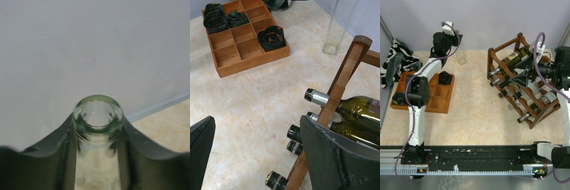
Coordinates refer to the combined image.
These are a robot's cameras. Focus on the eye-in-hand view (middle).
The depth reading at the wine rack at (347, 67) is 0.28 meters.
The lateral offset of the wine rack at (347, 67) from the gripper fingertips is 0.15 meters to the right.
